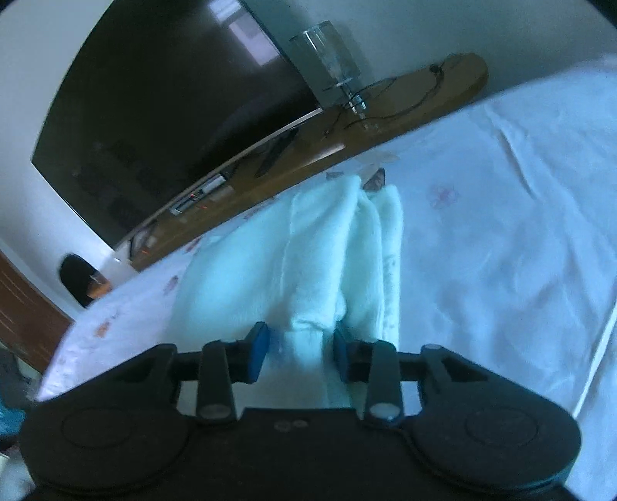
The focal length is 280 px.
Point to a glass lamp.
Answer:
[331, 58]

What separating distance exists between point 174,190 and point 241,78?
0.468 metres

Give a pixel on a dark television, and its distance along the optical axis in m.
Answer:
[166, 116], 0.711 m

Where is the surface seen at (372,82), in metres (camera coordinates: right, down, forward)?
(0.229, -0.583, 0.789)

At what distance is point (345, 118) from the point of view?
703mm

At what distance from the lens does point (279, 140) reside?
0.791 m

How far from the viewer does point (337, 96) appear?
2.454 feet

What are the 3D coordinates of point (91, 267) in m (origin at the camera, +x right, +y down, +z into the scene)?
(-1.654, 0.045, 1.825)

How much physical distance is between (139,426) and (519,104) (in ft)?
1.252

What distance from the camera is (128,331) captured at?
35.0cm

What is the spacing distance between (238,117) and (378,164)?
579mm

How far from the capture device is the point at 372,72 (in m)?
0.765

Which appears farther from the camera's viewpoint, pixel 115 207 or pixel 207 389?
pixel 115 207

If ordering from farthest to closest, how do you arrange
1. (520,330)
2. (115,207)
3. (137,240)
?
(137,240) → (115,207) → (520,330)

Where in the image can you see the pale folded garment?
[327,254]

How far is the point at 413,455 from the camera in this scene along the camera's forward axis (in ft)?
0.140

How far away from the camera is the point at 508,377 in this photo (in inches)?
3.79

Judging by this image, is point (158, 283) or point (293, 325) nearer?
point (293, 325)

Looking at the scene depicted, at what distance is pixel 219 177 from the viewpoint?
879 mm

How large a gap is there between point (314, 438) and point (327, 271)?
0.096 m

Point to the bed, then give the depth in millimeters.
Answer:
(501,239), 143 millimeters
